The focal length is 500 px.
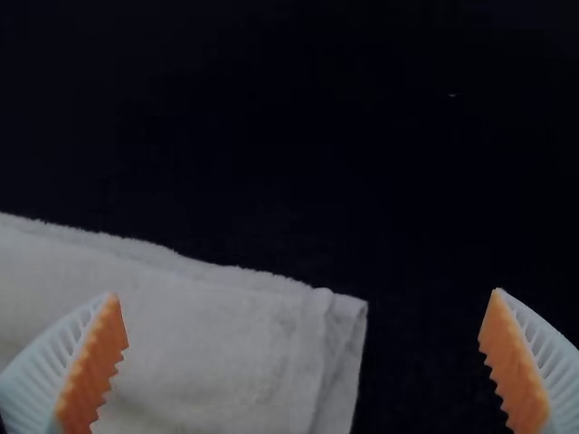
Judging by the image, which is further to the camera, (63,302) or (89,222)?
(89,222)

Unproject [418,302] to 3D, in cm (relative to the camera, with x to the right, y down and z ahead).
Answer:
(6.1, 3.8, 24.0)

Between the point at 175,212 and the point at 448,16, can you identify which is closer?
the point at 175,212

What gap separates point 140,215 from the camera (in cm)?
27.0

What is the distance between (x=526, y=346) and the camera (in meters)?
0.098

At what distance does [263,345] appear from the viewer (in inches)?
7.43

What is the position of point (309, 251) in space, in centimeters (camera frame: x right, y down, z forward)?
(0.7, 1.3, 25.8)

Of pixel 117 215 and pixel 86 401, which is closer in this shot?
pixel 86 401

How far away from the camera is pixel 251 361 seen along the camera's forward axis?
0.607 ft

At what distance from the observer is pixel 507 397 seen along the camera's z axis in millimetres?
100

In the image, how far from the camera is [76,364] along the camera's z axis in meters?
0.093

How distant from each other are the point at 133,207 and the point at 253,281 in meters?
0.100

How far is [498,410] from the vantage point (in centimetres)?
20.3

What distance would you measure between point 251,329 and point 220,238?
7.9 centimetres

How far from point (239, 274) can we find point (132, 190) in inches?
3.99

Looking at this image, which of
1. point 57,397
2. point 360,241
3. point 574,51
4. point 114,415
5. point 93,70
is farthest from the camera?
point 574,51

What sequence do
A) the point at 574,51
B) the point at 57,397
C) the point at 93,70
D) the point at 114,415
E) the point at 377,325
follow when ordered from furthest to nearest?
1. the point at 574,51
2. the point at 93,70
3. the point at 377,325
4. the point at 114,415
5. the point at 57,397

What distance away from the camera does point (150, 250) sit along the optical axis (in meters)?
0.232

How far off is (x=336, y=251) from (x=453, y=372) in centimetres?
8.8

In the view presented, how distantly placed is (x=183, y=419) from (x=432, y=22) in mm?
388

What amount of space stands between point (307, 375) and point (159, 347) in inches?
2.39

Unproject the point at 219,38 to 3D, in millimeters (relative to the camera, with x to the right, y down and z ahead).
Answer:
(-63, -154, 379)

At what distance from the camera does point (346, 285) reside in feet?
0.806
